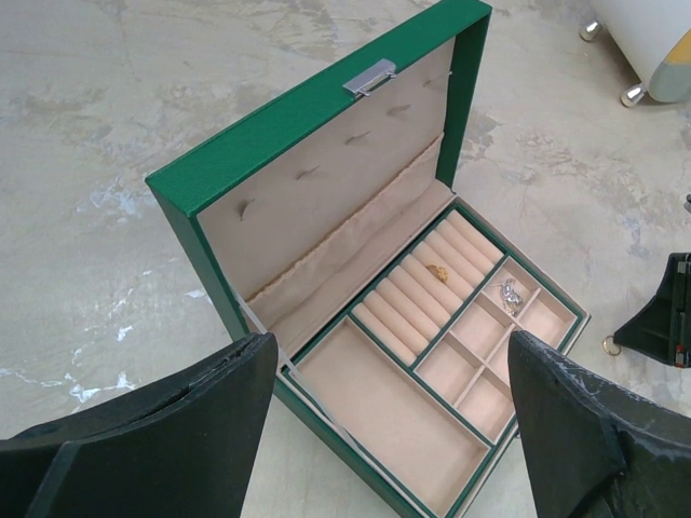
find the forward offset of the green jewelry box near <349, 259> from the fingertips along the tool axis
I need it in millimetres. A rough figure will do.
170

Which way, and how far, should the hand shift sideways to be centered on the green jewelry box near <349, 259>? I need it in millimetres. A rough figure will do.
44 to the left

